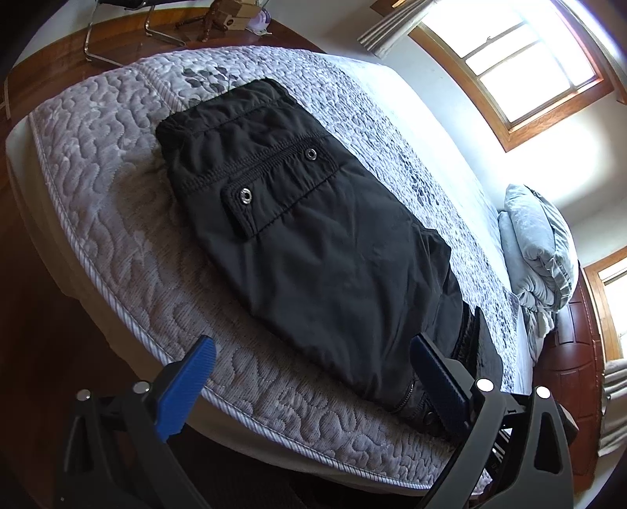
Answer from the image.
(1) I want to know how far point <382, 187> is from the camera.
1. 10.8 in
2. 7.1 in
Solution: 1
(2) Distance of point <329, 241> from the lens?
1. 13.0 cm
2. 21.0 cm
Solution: 2
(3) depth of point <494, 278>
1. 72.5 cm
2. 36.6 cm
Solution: 1
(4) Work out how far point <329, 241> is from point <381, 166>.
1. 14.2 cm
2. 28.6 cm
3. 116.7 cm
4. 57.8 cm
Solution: 2
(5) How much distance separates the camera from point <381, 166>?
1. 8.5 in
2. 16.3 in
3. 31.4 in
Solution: 2
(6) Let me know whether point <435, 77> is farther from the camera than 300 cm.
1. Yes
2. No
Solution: 2
